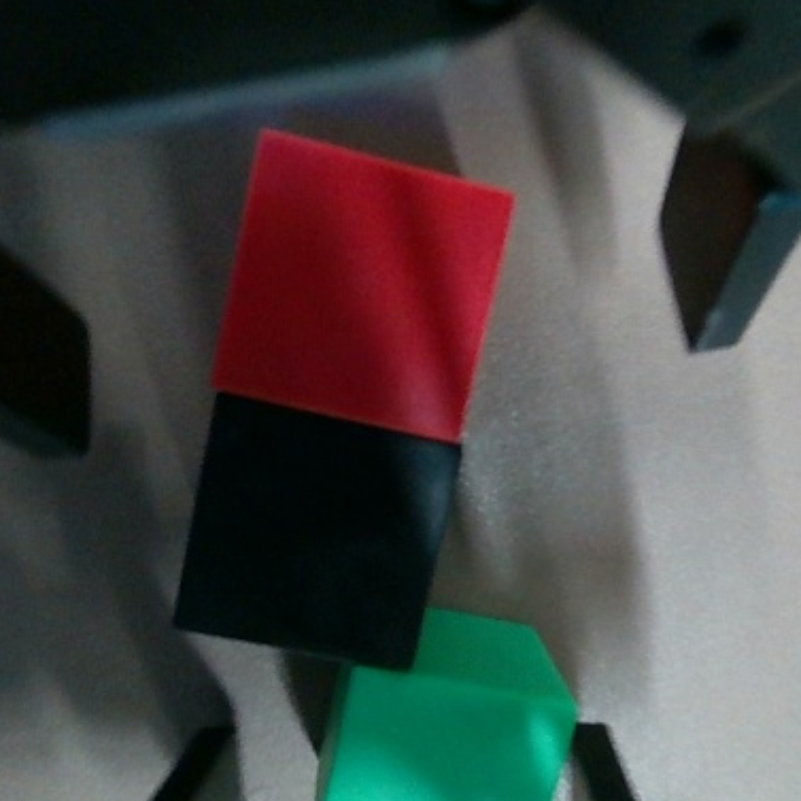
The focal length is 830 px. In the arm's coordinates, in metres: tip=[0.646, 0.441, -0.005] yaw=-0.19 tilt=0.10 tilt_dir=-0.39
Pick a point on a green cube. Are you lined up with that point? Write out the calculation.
Green cube: pixel (442, 774)
Going straight down, the gripper lands at: (403, 757)
Offset right in the picture ≈ 0.005 m
Offset up in the picture ≈ 0.015 m, ignoring height (the point only appears below the landing spot because of the viewpoint)
Picture right, in the arm's axes = (cos(yaw), sin(yaw)) = (cos(-0.19), sin(-0.19)) = (0.982, -0.189)
Picture up, in the arm's axes = (-sin(yaw), cos(yaw)) = (0.189, 0.982)
Move = offset right × picture right + offset up × picture up = 0.005 × (0.982, -0.189) + 0.015 × (0.189, 0.982) = (0.008, 0.014) m
New position = tip + move = (0.646, 0.441) + (0.008, 0.014) = (0.654, 0.455) m
Length of the move = √(0.008² + 0.014²) = 0.016 m
Lined up (within 0.02 m)? 0.016 < 0.02, so yes
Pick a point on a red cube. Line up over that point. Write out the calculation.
Red cube: pixel (364, 287)
Going straight down, the gripper lands at: (403, 757)
Offset right in the picture ≈ -0.005 m
Offset up in the picture ≈ 0.089 m
Picture right, in the arm's axes = (cos(yaw), sin(yaw)) = (cos(-0.19), sin(-0.19)) = (0.982, -0.189)
Picture up, in the arm's axes = (-sin(yaw), cos(yaw)) = (0.189, 0.982)
Move = offset right × picture right + offset up × picture up = -0.005 × (0.982, -0.189) + 0.089 × (0.189, 0.982) = (0.012, 0.088) m
New position = tip + move = (0.646, 0.441) + (0.012, 0.088) = (0.658, 0.529) m
Length of the move = √(0.012² + 0.088²) = 0.089 m
Lined up already (within 0.02 m)? 0.089 ≥ 0.02, so no
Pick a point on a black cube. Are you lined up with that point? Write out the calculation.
Black cube: pixel (315, 530)
Going straight down, the gripper lands at: (403, 757)
Offset right in the picture ≈ -0.013 m
Offset up in the picture ≈ 0.055 m
Picture right, in the arm's axes = (cos(yaw), sin(yaw)) = (cos(-0.19), sin(-0.19)) = (0.982, -0.189)
Picture up, in the arm's axes = (-sin(yaw), cos(yaw)) = (0.189, 0.982)
Move = offset right × picture right + offset up × picture up = -0.013 × (0.982, -0.189) + 0.055 × (0.189, 0.982) = (-0.002, 0.056) m
New position = tip + move = (0.646, 0.441) + (-0.002, 0.056) = (0.644, 0.497) m
Length of the move = √((-0.002)² + 0.056²) = 0.056 m
Lined up (within 0.02 m)? 0.056 ≥ 0.02, so no
